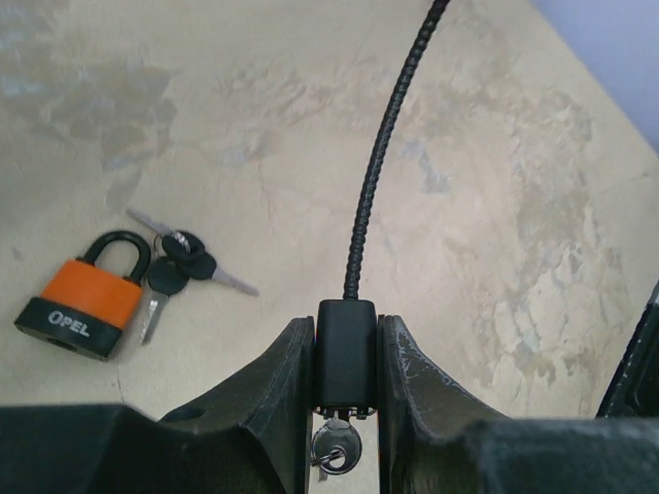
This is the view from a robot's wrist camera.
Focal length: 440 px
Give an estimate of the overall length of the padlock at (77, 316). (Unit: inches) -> approx. 2.8 in
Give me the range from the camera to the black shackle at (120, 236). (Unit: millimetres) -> approx. 258 mm
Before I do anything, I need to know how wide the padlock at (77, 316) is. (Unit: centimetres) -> approx. 4.3 cm
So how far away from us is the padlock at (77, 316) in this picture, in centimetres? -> approx. 22.2 cm
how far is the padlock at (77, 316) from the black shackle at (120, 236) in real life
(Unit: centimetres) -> approx. 5.5 cm
